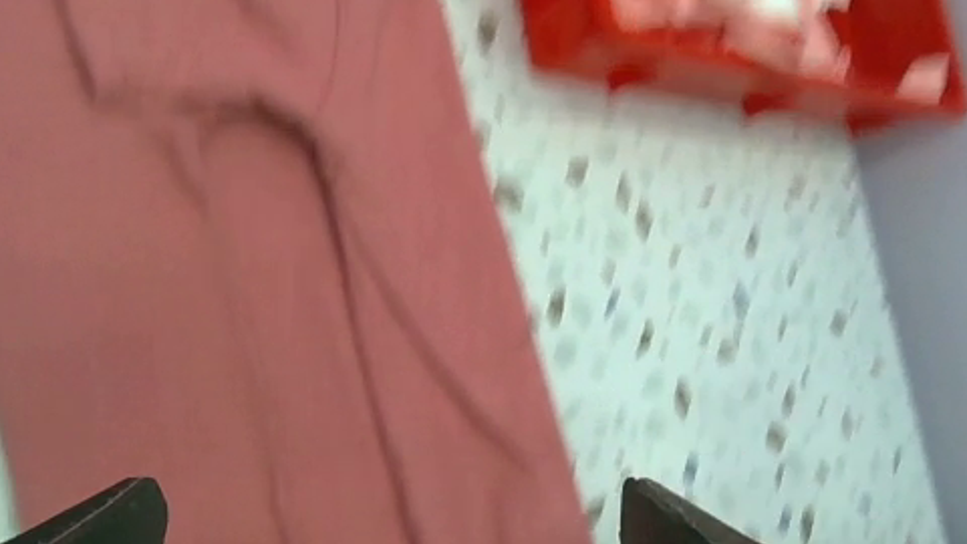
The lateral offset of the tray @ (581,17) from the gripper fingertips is 9.3 cm to the right.
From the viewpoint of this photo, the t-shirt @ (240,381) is 35.0 cm away.
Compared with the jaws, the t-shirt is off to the left.
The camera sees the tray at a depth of 43.2 cm.
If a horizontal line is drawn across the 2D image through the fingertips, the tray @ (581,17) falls above it.
